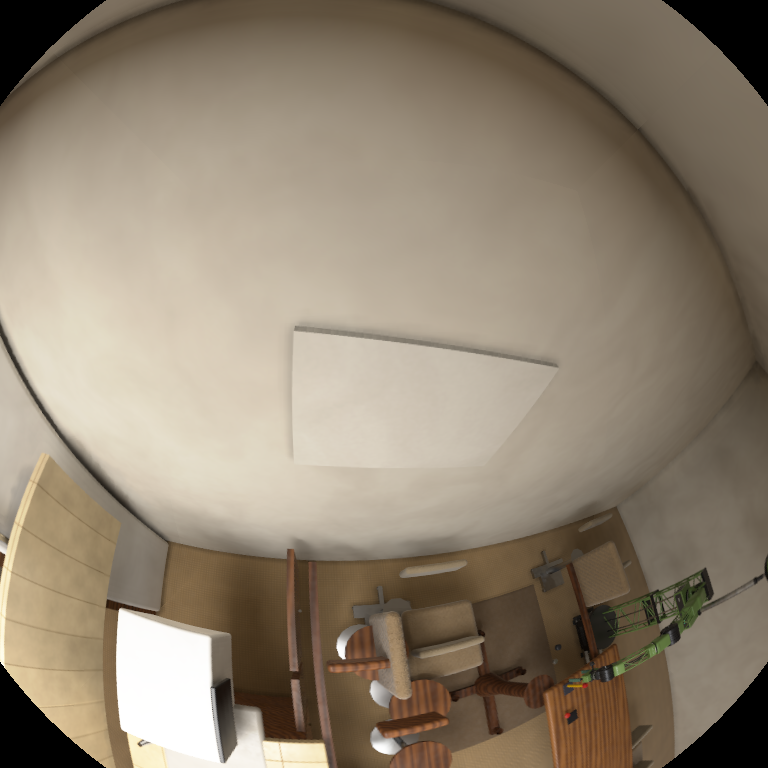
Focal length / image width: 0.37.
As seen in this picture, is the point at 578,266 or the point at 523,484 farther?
the point at 523,484

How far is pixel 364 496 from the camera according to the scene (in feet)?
3.696

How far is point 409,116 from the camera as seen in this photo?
0.307 metres

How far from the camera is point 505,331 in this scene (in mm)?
625

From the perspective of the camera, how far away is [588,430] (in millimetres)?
1038

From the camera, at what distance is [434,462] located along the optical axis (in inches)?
37.53

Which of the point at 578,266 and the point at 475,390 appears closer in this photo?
the point at 578,266

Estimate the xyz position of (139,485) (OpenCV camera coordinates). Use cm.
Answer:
(-120.1, 49.9, 97.7)

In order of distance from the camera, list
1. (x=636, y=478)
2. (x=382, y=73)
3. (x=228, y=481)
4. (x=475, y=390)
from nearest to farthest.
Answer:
(x=382, y=73) < (x=475, y=390) < (x=228, y=481) < (x=636, y=478)

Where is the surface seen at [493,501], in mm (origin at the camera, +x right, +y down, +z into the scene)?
(602, 646, 1403)

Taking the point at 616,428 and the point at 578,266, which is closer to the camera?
the point at 578,266

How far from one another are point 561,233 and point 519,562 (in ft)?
9.437

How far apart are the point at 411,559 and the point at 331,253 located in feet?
7.930

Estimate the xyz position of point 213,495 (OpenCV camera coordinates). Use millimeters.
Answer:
(-755, 494, 1043)

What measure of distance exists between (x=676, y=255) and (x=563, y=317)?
504 mm

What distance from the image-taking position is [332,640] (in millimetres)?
1478

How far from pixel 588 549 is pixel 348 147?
3.945 m

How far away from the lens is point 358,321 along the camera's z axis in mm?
569

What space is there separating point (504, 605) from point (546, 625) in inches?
22.45

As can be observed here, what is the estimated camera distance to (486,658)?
1433 mm

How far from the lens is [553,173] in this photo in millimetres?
370

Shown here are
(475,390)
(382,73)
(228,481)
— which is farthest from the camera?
(228,481)

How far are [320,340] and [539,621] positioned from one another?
118.83 inches
